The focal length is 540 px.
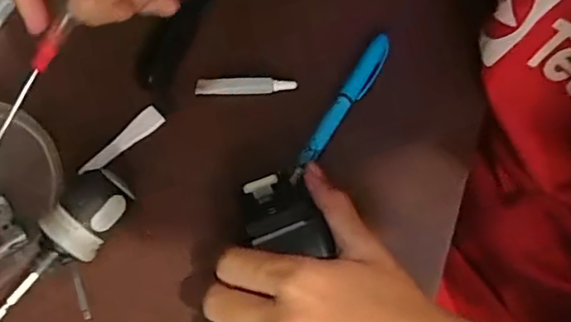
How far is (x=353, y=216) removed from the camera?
295mm

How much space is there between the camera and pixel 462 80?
488 millimetres

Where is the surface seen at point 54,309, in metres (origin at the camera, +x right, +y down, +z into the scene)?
(-0.140, 0.090, 0.327)

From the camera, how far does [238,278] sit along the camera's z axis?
27.5 cm

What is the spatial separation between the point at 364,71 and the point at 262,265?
163mm

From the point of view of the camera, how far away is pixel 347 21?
1.557ft

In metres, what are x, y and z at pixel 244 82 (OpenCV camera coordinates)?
(-0.028, -0.053, 0.370)

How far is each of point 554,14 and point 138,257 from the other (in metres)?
0.29

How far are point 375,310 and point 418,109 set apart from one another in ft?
0.90

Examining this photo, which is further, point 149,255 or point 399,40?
point 399,40

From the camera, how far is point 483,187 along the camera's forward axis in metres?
0.38

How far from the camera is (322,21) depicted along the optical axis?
0.47 meters

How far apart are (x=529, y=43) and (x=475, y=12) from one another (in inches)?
6.25

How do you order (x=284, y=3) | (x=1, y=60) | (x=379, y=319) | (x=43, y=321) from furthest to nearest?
(x=284, y=3) > (x=1, y=60) > (x=43, y=321) > (x=379, y=319)

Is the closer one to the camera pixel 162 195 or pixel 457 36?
pixel 162 195

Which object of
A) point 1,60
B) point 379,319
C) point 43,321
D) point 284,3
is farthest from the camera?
point 284,3

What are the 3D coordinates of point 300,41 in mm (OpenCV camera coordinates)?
(13, -104, 476)

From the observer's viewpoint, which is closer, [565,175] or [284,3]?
[565,175]

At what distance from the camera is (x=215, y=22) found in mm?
447

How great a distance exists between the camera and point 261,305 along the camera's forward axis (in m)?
0.27

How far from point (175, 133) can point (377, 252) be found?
6.57 inches

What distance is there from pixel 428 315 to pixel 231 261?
10.0 centimetres

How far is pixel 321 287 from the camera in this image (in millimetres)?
259
